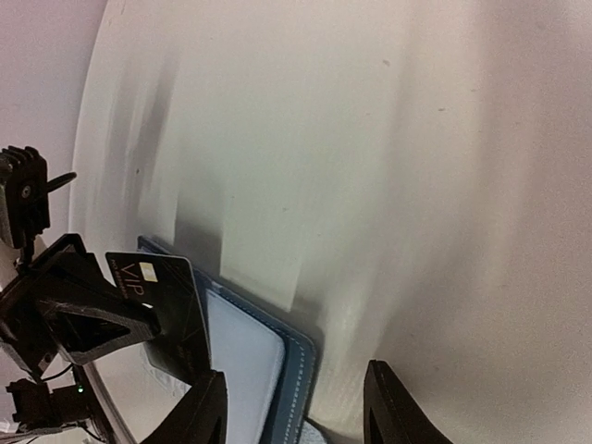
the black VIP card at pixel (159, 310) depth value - 157mm
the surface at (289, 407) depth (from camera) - 113mm
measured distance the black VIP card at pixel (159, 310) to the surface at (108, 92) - 283mm
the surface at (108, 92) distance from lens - 305mm
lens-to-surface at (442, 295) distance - 82mm
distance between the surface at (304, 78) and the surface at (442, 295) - 90mm
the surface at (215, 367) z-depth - 145mm
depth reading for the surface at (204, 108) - 159mm
